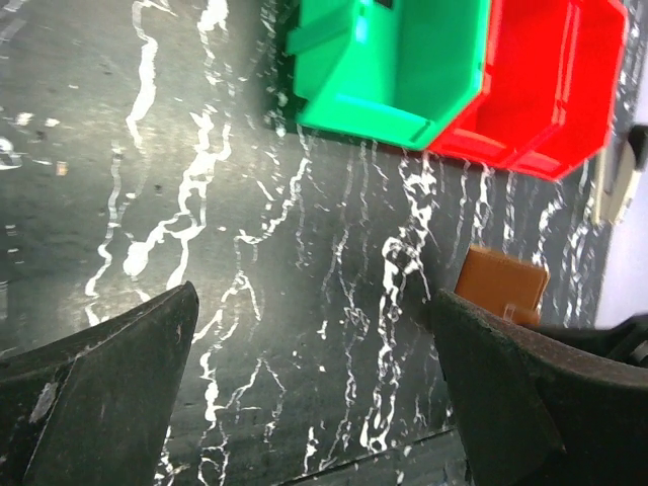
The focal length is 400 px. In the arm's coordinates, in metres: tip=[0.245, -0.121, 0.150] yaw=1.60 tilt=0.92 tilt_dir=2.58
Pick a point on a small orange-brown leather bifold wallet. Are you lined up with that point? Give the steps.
Small orange-brown leather bifold wallet: pixel (502, 284)
Going straight down, the gripper lands at: (191, 249)
Offset right in the image ≈ 0.271 m
Offset up in the image ≈ -0.050 m
Image right, in the arm's axes = (cos(yaw), sin(yaw)) = (cos(1.60), sin(1.60)) = (-0.029, 1.000)
Image up, in the arm's axes = (-sin(yaw), cos(yaw)) = (-1.000, -0.029)
Move = offset right × image right + offset up × image up = 0.271 × (-0.029, 1.000) + (-0.050) × (-1.000, -0.029) = (0.042, 0.272) m
Target = tip + move = (0.245, -0.121) + (0.042, 0.272) = (0.287, 0.151) m
Length of the move = √(0.042² + 0.272²) = 0.275 m
Lined up (within 0.02 m)? 0.275 ≥ 0.02, so no
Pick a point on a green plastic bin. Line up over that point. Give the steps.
Green plastic bin: pixel (388, 70)
Going straight down, the gripper lands at: (191, 249)
Offset right in the image ≈ 0.170 m
Offset up in the image ≈ 0.137 m
Image right, in the arm's axes = (cos(yaw), sin(yaw)) = (cos(1.60), sin(1.60)) = (-0.029, 1.000)
Image up, in the arm's axes = (-sin(yaw), cos(yaw)) = (-1.000, -0.029)
Move = offset right × image right + offset up × image up = 0.170 × (-0.029, 1.000) + 0.137 × (-1.000, -0.029) = (-0.142, 0.166) m
Target = tip + move = (0.245, -0.121) + (-0.142, 0.166) = (0.103, 0.045) m
Length of the move = √((-0.142)² + 0.166²) = 0.218 m
Lined up already (within 0.02 m)? 0.218 ≥ 0.02, so no
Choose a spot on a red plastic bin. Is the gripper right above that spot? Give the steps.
Red plastic bin: pixel (516, 113)
Going straight down, the gripper lands at: (191, 249)
Offset right in the image ≈ 0.299 m
Offset up in the image ≈ 0.109 m
Image right, in the arm's axes = (cos(yaw), sin(yaw)) = (cos(1.60), sin(1.60)) = (-0.029, 1.000)
Image up, in the arm's axes = (-sin(yaw), cos(yaw)) = (-1.000, -0.029)
Move = offset right × image right + offset up × image up = 0.299 × (-0.029, 1.000) + 0.109 × (-1.000, -0.029) = (-0.118, 0.296) m
Target = tip + move = (0.245, -0.121) + (-0.118, 0.296) = (0.127, 0.175) m
Length of the move = √((-0.118)² + 0.296²) = 0.319 m
Lined up (within 0.02 m)? 0.319 ≥ 0.02, so no
